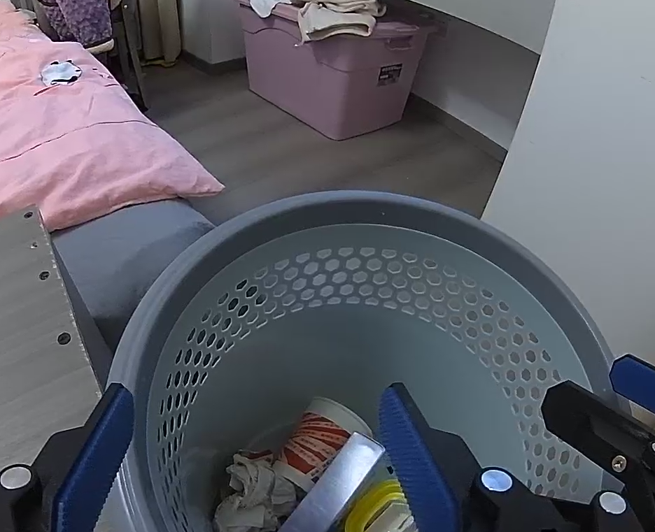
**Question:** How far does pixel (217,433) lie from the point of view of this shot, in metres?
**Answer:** Somewhere near 0.283 metres.

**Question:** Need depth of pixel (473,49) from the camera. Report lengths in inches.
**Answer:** Around 58.3 inches.

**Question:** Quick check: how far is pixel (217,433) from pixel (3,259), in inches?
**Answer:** Close to 7.6 inches.

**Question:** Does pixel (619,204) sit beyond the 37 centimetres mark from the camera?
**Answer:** yes

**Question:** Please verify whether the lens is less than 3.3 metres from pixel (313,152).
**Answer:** yes

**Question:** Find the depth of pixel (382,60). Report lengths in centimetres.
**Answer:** 136.8 centimetres from the camera.

